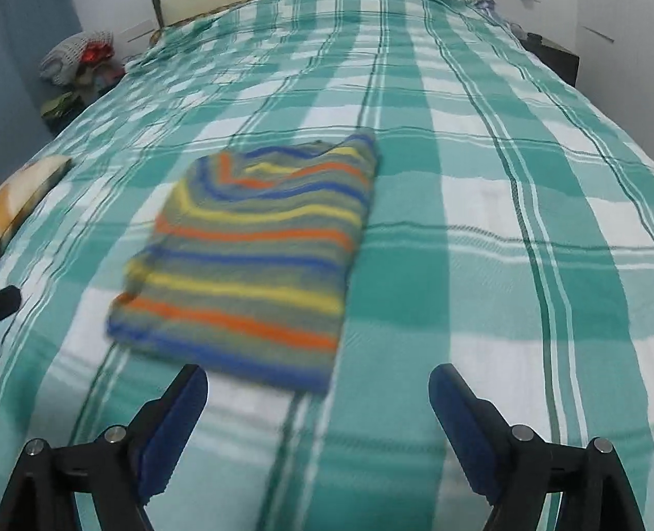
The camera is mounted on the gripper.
> Where in the image do you see the garment, and how far from the camera (in centimetres)?
<255, 257>, 23.9 cm
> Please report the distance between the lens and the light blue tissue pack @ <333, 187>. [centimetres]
This image doesn't seem to have a light blue tissue pack in it.
